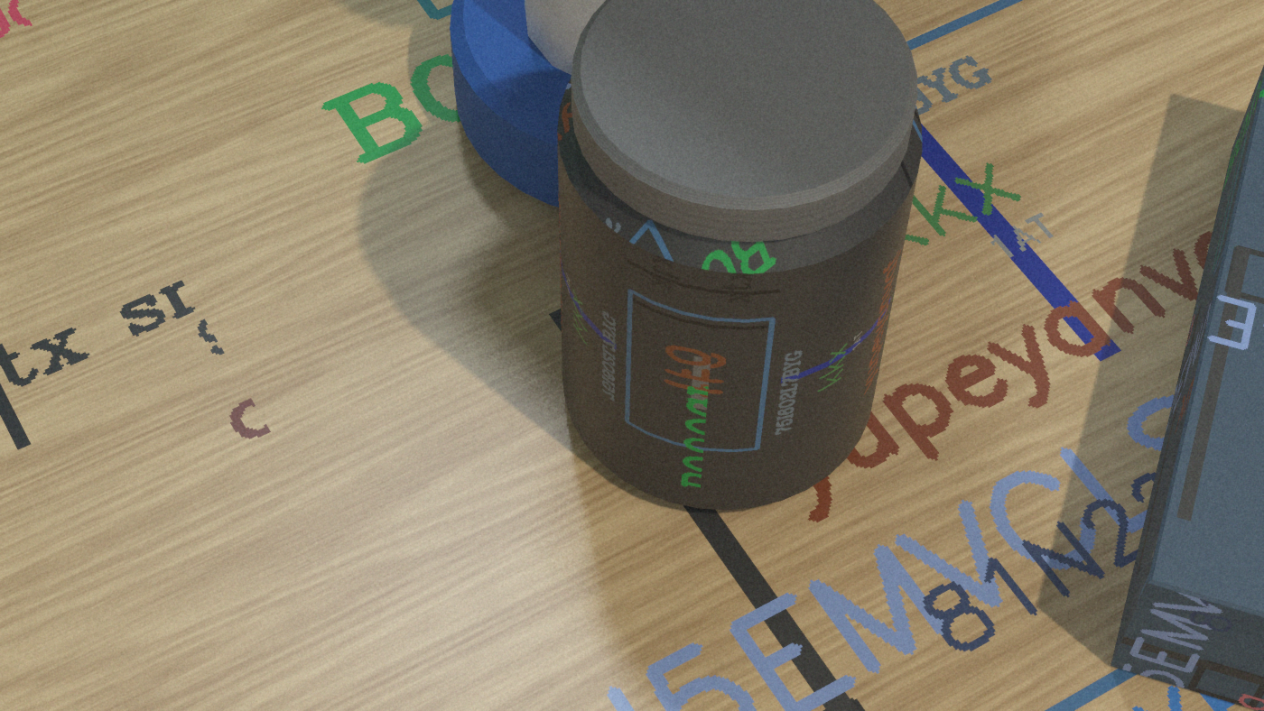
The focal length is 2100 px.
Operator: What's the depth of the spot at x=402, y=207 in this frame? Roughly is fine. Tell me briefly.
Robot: Approximately 609 mm.
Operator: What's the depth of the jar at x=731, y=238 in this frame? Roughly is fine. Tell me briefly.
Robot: Approximately 458 mm.
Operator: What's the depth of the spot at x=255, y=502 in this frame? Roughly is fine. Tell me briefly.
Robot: Approximately 551 mm.
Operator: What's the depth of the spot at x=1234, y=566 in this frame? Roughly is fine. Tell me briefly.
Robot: Approximately 493 mm.
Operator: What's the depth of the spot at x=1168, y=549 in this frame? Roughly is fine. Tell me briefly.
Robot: Approximately 496 mm.
